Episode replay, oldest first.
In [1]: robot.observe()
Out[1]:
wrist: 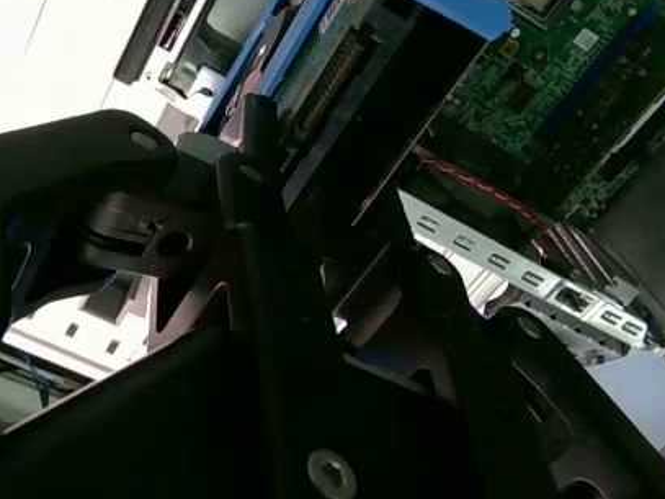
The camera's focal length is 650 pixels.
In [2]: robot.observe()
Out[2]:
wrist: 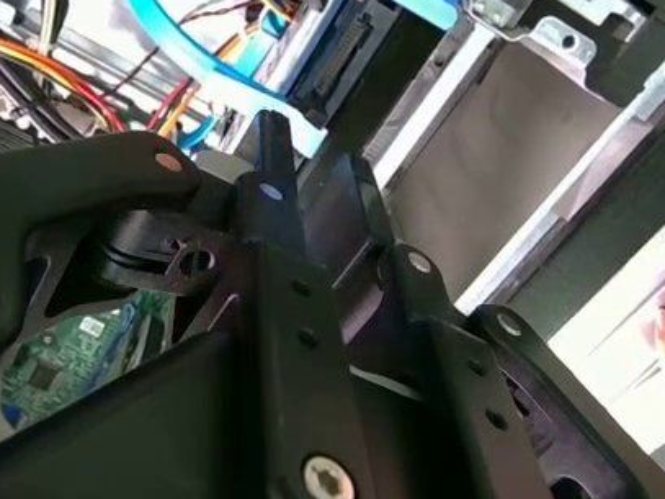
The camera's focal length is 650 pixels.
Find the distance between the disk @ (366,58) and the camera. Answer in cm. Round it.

17

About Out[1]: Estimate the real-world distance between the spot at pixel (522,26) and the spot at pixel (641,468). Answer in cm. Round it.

38

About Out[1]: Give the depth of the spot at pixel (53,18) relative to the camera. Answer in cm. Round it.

42

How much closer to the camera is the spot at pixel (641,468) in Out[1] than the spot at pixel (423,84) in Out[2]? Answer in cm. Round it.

7

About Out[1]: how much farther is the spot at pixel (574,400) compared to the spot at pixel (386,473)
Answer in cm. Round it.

4

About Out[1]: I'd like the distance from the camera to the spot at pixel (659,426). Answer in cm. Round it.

63

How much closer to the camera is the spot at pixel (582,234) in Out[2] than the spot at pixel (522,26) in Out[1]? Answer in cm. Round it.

25

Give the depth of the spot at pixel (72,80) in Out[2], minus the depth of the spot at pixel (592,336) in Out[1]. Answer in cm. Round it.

-20

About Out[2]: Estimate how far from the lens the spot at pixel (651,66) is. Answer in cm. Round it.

16

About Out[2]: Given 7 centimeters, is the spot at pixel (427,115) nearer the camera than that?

no

